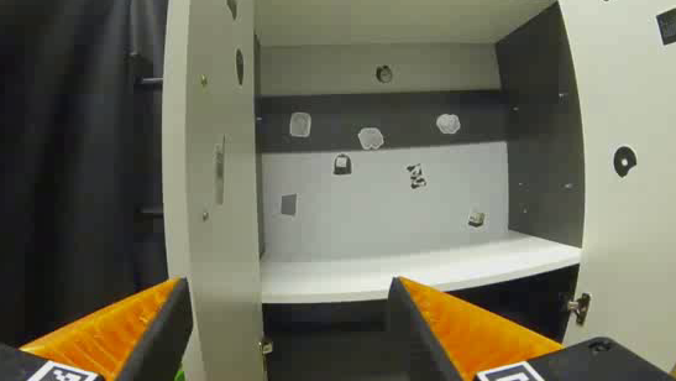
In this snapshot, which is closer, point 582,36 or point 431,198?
point 582,36

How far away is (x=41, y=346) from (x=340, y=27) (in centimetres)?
62.9

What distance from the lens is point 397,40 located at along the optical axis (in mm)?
665

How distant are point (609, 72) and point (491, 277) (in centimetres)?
32.9

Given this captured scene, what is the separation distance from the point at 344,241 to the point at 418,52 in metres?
0.425

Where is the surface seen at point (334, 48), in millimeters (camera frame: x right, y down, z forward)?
(-3, -291, 676)

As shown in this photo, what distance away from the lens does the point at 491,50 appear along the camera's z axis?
0.702 meters

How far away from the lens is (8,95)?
0.502 metres

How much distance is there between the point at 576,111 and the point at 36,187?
0.943 meters

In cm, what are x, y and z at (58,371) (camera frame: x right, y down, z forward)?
(-6.3, 5.6, 6.9)

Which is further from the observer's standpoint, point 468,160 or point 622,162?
point 468,160

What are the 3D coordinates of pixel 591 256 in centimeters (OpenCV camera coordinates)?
(34.9, 12.4, 46.2)

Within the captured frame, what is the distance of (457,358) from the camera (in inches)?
4.09

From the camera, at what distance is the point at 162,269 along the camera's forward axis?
35.93 inches

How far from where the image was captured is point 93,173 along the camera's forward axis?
2.590 feet

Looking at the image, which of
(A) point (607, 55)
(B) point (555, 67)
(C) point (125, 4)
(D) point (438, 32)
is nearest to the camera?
(A) point (607, 55)

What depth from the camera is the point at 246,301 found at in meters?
0.350

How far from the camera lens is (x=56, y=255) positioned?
0.664 meters

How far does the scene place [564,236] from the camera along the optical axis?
0.558 metres

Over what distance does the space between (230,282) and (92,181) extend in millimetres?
696

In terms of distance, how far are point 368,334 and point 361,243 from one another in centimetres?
19.8

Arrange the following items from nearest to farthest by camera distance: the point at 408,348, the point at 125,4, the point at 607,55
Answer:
the point at 408,348, the point at 607,55, the point at 125,4

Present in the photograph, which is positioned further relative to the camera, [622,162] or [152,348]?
[622,162]
